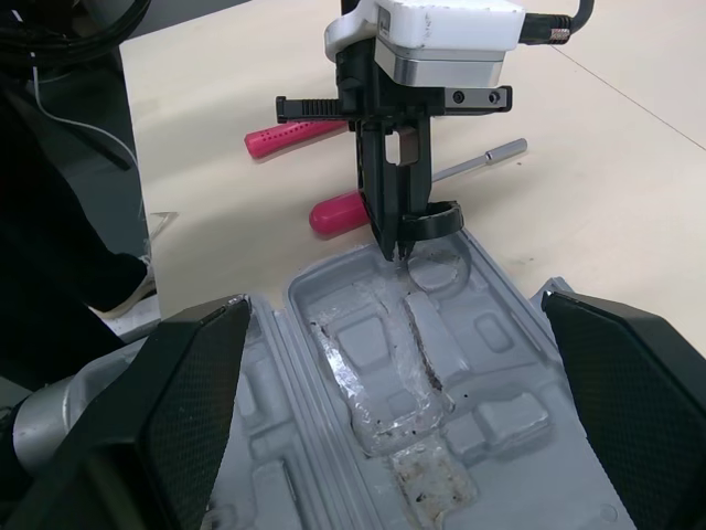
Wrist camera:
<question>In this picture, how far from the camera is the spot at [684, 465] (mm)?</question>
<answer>Depth: 60 mm.</answer>
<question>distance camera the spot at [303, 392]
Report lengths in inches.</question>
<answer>Close to 9.0 in.</answer>
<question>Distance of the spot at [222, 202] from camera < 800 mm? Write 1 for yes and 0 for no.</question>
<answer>1</answer>
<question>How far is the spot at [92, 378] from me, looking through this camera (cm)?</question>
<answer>The depth is 24.8 cm.</answer>
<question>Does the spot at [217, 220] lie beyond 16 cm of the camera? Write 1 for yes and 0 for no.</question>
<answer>1</answer>
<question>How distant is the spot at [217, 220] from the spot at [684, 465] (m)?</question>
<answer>My estimate is 0.324 m.</answer>
